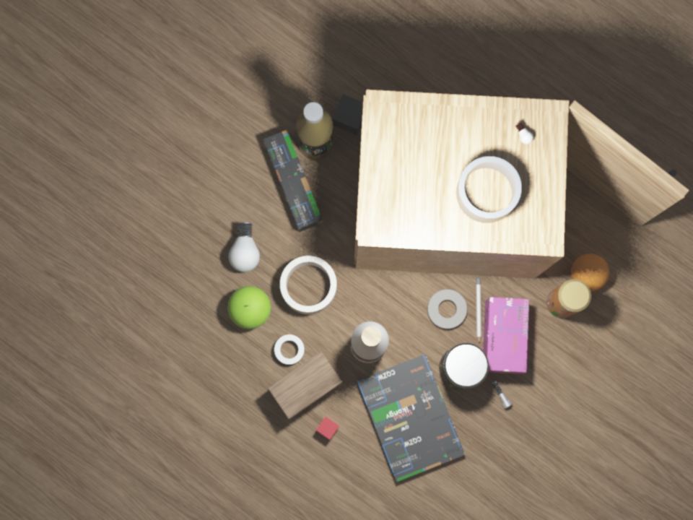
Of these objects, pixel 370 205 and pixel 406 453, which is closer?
pixel 370 205

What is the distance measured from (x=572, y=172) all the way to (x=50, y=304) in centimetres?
93.0

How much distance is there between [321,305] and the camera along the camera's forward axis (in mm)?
2187

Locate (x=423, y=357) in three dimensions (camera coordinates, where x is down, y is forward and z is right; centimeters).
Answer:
(16.6, 220.9, 13.1)

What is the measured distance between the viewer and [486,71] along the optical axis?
90.13 inches

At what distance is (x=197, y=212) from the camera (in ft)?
7.40

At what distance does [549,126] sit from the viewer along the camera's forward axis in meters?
1.98

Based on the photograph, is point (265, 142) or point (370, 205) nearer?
point (370, 205)

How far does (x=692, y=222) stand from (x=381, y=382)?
23.96 inches

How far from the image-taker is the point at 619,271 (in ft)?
7.37

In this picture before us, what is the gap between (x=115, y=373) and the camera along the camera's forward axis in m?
2.22

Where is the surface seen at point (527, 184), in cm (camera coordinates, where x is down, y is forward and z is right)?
(-11.4, 196.4, 27.3)

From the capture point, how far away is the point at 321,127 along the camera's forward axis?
209.7cm

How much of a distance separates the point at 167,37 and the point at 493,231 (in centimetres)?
72.5

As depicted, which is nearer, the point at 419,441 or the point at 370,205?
the point at 370,205

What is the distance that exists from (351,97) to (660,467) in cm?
82.1

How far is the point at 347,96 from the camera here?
7.328 feet
